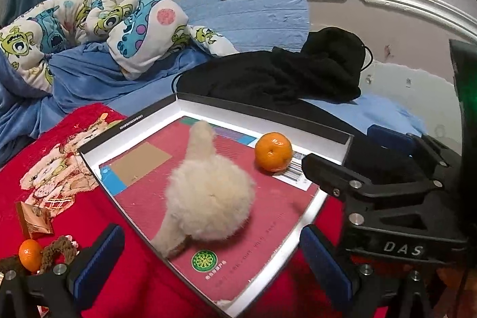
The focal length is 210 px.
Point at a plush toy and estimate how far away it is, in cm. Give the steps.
Location: (210, 195)
Endpoints: (168, 184), (250, 210)
Apparent span = √((250 - 168)² + (210 - 184)²) = 86 px
Actual span ≈ 5.4 cm
Distance from the camera = focal length · actual span / apparent span = 210 · 5.4 / 86 = 13.2 cm
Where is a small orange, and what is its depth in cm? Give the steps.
Location: (272, 148)
Endpoints: (273, 132), (273, 171)
Apparent span = 171 - 132 = 39 px
Actual span ≈ 4.0 cm
Distance from the camera = focal length · actual span / apparent span = 210 · 4.0 / 39 = 21.5 cm
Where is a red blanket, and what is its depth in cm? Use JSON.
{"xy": [144, 316], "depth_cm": 11.8}
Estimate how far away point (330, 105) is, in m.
0.359
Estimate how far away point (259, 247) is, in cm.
15.0
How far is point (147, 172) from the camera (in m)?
0.253
